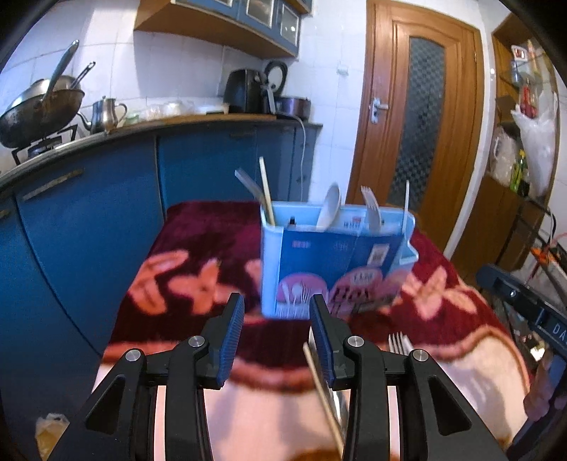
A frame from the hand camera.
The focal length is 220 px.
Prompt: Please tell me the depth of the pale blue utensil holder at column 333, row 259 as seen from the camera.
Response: around 19.3 cm

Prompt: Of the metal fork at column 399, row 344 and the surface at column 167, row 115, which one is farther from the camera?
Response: the surface at column 167, row 115

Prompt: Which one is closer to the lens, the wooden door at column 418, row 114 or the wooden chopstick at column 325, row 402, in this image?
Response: the wooden chopstick

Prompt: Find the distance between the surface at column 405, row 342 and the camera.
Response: around 20.0 cm

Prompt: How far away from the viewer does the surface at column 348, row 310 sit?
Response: around 24.3 cm

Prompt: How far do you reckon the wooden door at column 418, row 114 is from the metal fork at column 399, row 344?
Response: around 145.8 cm

